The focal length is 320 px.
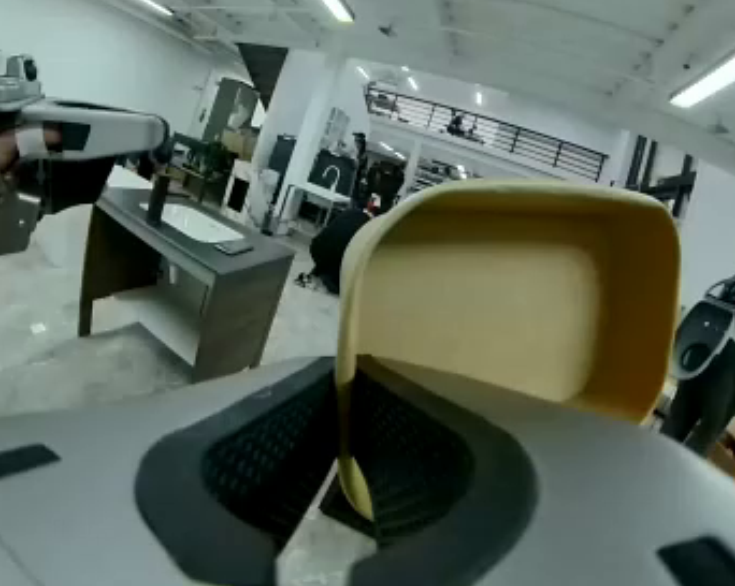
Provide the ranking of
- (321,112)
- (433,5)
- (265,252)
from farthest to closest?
1. (321,112)
2. (433,5)
3. (265,252)

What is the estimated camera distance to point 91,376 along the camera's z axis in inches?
46.41

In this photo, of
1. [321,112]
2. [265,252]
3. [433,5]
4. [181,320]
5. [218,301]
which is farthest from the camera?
[321,112]

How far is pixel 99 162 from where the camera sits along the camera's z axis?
0.615 feet

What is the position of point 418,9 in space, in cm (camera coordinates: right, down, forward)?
(53.0, -265.4, 231.5)

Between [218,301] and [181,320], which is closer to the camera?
[218,301]

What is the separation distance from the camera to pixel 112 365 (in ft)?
4.25

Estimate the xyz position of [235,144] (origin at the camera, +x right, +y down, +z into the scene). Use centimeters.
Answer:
(-202.0, -215.8, 430.7)

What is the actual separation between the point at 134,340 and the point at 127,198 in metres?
0.76

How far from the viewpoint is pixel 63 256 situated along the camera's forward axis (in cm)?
168.9

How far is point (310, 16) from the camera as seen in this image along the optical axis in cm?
309.9

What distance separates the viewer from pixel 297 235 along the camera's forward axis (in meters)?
4.41

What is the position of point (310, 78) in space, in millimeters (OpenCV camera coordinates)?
(-855, -3157, 4072)

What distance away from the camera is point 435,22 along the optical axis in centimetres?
215.0

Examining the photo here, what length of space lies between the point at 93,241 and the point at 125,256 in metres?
0.20

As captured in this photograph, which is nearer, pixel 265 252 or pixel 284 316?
pixel 265 252

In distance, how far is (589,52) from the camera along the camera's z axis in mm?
2043

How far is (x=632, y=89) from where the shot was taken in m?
2.22

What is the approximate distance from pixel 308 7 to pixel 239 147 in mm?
2314

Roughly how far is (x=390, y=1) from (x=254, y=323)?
3.11 metres

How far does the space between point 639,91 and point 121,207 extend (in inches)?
161.01

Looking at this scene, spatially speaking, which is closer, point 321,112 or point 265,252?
point 265,252

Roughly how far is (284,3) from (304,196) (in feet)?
8.14
